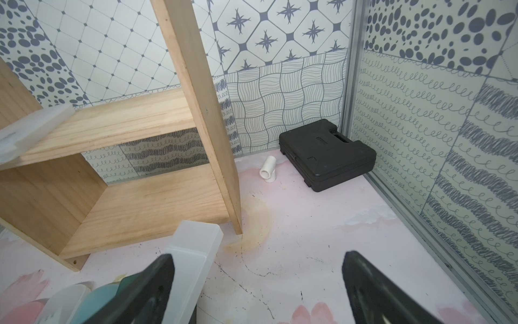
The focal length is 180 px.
Measured from the fingertips, the black case at pixel (330, 159) is 17.1 inches away.
Along the tool axis, the small white tube at pixel (267, 172) sits beyond the tool tip by 15.4 inches.
Aligning the TCP with the small white tube at pixel (267, 172) requires a shift to the right.
